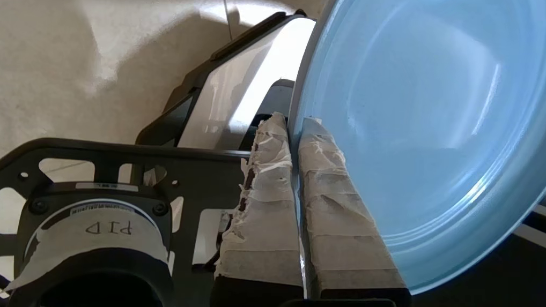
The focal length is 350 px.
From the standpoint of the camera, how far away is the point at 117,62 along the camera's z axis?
63.9 cm

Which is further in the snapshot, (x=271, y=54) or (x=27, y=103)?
(x=27, y=103)

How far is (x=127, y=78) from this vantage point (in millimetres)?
657

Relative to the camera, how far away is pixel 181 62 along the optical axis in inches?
26.88

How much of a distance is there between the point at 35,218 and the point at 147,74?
1.577 feet

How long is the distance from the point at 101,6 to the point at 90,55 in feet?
0.290

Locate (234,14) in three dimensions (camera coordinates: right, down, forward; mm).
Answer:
(-77, -278, 689)

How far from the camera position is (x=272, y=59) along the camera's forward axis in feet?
1.669

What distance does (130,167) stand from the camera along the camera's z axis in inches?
10.48

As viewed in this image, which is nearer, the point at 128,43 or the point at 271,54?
the point at 271,54

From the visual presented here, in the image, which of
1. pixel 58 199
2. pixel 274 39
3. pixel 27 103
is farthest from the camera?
pixel 27 103

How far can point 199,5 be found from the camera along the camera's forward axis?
2.154ft

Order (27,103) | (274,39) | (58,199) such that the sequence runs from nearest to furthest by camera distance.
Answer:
1. (58,199)
2. (274,39)
3. (27,103)

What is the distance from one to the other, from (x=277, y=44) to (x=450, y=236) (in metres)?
0.365

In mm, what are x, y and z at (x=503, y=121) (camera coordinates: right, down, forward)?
(139, -20, 212)

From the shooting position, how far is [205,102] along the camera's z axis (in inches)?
20.11

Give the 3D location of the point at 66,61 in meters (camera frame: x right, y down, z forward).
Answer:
(-0.369, -0.164, 0.608)

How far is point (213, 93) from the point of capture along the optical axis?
50.9 centimetres

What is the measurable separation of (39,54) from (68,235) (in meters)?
0.506

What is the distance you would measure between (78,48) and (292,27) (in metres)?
0.387

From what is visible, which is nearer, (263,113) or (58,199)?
(58,199)

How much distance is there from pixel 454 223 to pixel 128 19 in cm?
61.6

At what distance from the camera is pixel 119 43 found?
0.629 metres
